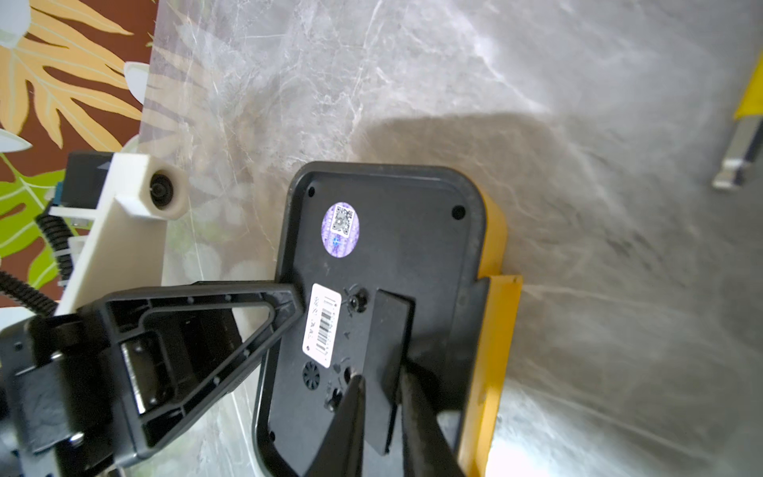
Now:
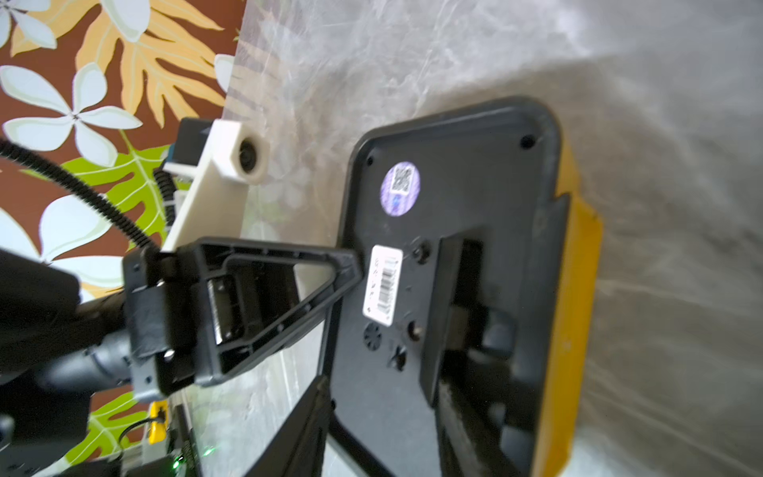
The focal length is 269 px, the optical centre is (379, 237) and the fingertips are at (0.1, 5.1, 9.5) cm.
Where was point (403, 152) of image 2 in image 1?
[344, 191]
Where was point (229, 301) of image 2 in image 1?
[151, 362]
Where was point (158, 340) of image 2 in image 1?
[59, 427]
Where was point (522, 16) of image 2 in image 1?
[444, 40]
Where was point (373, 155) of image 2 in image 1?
[314, 186]
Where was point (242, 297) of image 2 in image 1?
[167, 355]
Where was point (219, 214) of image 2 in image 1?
[131, 259]
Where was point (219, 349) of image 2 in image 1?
[143, 419]
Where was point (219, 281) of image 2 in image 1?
[136, 341]
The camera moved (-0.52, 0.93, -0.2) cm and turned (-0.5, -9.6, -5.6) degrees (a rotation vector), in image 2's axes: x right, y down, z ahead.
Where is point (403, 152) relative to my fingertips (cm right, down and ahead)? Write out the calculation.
Same point in image 1: (344, 191)
Lens distortion: small, but non-square pixels can throw off triangulation
Depth ≈ 12.8 cm
Right of the camera ≈ 1.2 cm
Down from the camera ≈ -3.8 cm
From the fingertips = (right, down, depth) − fingertips = (1.2, -3.8, 12.8) − (0.1, 5.1, 9.5) = (1.1, -8.9, 3.3) cm
Between the fingers? no
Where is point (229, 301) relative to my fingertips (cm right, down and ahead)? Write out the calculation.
Same point in image 1: (151, 362)
Lens distortion: small, but non-square pixels can throw off triangulation
Depth ≈ 13.4 cm
Right of the camera ≈ -7.5 cm
Down from the camera ≈ 3.0 cm
From the fingertips = (right, down, depth) − fingertips = (-7.5, 3.0, 13.4) − (0.1, 5.1, 9.5) = (-7.6, -2.1, 3.9) cm
Between the fingers? no
